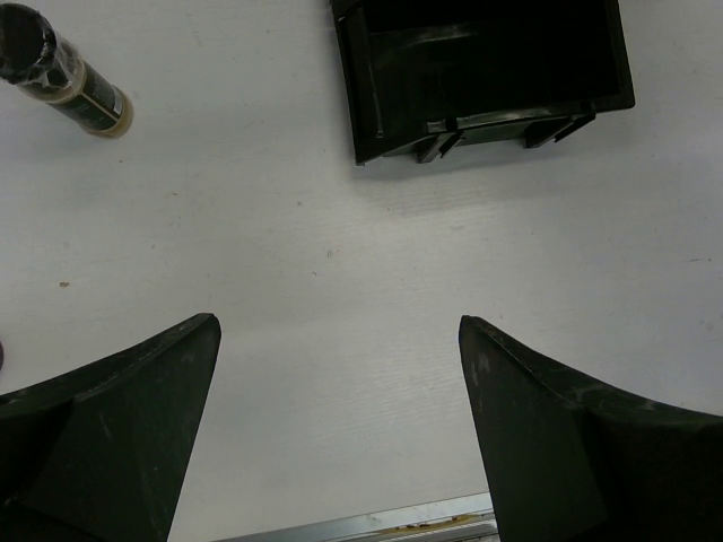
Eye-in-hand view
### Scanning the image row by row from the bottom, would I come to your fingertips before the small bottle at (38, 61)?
yes

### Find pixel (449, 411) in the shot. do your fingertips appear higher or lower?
higher

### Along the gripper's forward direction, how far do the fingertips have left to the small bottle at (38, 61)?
15.5 centimeters

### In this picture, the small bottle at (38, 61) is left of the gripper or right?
left

